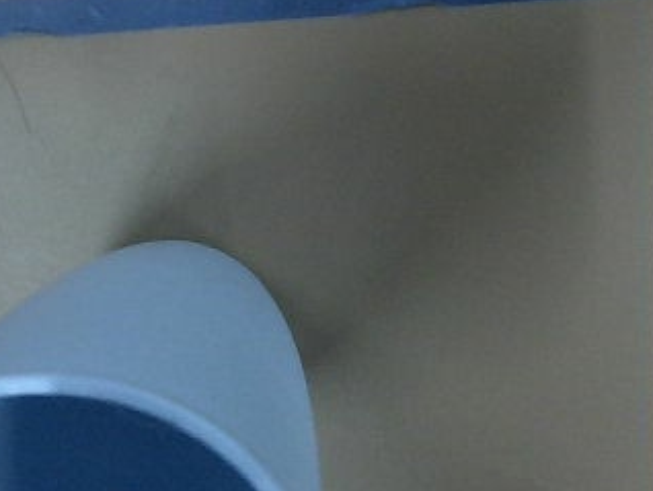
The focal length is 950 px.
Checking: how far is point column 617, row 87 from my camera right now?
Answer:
8.6 inches
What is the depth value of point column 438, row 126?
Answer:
8.8 inches
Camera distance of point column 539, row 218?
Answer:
9.0 inches
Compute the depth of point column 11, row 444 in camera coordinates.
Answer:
8.2 inches
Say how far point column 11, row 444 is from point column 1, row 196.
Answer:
2.3 inches
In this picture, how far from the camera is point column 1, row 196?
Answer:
9.1 inches
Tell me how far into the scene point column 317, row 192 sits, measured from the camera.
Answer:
9.0 inches
